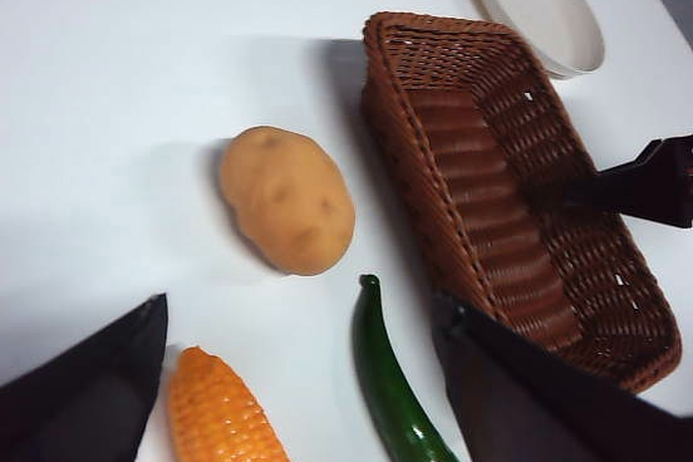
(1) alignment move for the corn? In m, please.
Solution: Left by 0.03m; down by 0.11m
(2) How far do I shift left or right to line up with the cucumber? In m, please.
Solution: Right by 0.05m
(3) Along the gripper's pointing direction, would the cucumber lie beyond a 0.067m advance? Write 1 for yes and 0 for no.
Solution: 1
